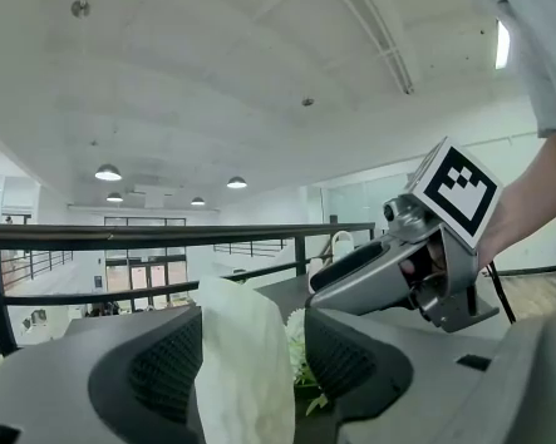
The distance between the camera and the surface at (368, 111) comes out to 11 ft.
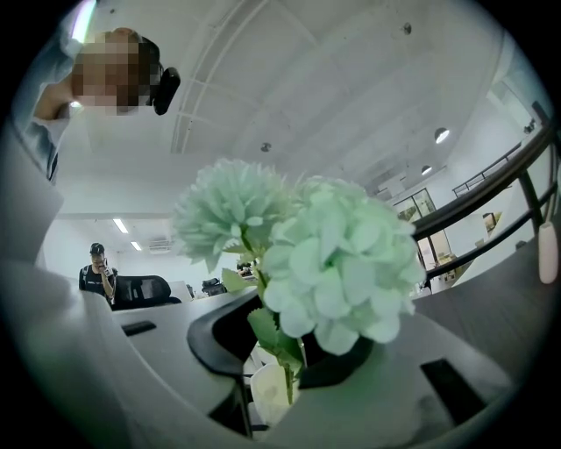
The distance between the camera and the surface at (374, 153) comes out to 12 ft.
